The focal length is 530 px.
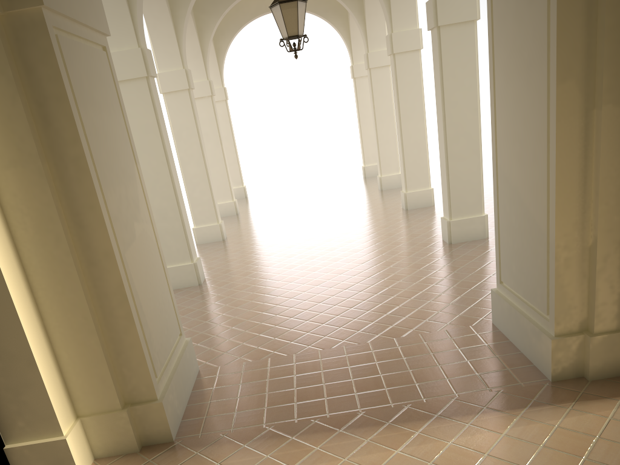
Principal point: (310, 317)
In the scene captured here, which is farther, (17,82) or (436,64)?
(436,64)

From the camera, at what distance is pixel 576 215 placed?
4347 millimetres

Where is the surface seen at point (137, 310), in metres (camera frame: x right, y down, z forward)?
(-1.51, -0.05, 4.65)

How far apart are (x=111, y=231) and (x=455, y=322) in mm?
4035

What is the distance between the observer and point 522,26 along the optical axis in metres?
4.38

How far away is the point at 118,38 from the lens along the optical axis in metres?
8.35

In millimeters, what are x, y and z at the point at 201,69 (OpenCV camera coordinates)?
(-3171, -7211, 15469)

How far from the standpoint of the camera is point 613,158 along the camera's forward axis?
4.10 meters

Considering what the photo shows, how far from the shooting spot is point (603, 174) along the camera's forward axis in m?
4.14

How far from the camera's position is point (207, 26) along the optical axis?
15.1 metres

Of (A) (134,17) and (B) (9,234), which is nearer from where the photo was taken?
(B) (9,234)

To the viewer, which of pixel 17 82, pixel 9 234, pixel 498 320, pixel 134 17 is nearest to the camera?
pixel 17 82

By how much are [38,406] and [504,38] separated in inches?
202

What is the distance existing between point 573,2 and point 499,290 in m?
2.93

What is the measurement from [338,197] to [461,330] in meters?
11.5

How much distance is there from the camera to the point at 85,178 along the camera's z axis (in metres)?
4.10

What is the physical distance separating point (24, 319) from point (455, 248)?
722 cm

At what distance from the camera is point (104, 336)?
4561 millimetres

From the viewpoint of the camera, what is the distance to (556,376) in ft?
15.8

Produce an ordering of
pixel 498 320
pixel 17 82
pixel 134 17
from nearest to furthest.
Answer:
pixel 17 82 → pixel 498 320 → pixel 134 17

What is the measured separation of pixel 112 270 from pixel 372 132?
17.3 m

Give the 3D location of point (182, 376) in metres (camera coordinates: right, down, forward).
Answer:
(-1.33, 0.62, 5.53)
